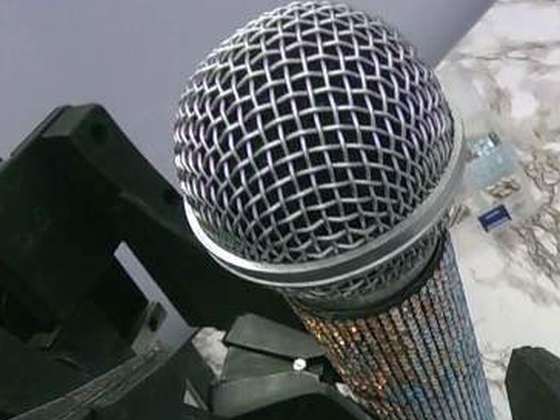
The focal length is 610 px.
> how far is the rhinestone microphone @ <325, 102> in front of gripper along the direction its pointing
~10 mm
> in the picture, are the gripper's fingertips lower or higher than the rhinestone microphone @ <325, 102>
lower
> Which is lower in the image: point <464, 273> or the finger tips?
the finger tips
